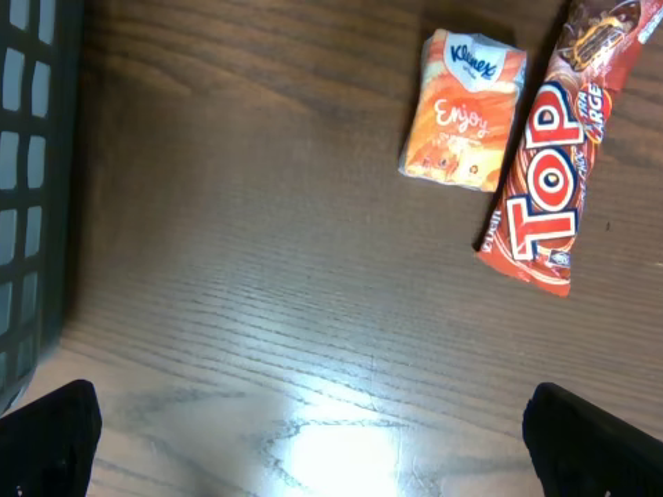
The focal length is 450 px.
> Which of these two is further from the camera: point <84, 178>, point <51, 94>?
Point <84, 178>
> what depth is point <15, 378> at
Around 23.3cm
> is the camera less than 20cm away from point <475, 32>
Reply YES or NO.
NO
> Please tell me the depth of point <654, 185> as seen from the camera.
Around 26.5cm
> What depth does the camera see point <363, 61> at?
Around 26.1cm
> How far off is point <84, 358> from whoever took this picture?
Around 29.3cm
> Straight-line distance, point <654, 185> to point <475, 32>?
Around 13.5cm
